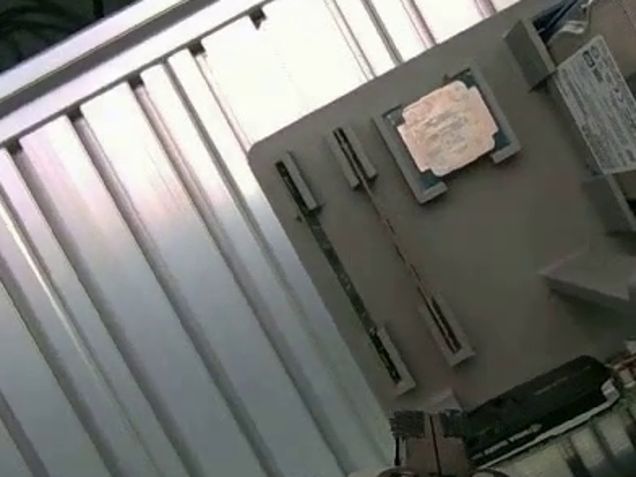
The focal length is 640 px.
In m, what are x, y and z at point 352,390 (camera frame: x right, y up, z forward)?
(0.021, -0.088, 0.373)

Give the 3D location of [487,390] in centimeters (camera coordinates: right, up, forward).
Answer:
(9.6, -8.6, 35.5)

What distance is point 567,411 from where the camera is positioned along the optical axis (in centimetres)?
28.2

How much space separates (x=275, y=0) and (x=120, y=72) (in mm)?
98

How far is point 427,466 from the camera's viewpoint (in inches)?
4.68

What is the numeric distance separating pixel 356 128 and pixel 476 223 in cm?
8.6

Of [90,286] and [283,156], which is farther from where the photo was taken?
[90,286]

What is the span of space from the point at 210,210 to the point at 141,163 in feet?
0.157

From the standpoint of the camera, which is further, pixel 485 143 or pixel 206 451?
pixel 206 451

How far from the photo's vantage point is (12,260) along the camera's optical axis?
1.276 ft

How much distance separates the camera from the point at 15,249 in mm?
388

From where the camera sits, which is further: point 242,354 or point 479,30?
point 242,354

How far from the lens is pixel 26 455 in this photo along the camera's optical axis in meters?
0.391

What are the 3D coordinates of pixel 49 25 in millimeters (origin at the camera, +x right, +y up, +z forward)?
(-508, 407, 1266)

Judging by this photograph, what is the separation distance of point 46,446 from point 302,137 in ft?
0.768

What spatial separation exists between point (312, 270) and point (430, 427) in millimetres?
230

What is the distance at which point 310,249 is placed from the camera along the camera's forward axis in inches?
14.38

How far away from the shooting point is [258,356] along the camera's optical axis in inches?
14.84

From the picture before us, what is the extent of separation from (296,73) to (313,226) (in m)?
0.093

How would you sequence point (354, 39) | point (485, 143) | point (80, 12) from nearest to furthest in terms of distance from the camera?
point (485, 143) → point (354, 39) → point (80, 12)

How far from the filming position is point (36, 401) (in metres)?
0.389

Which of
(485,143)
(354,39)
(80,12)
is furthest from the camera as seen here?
(80,12)

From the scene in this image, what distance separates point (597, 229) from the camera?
0.349 m
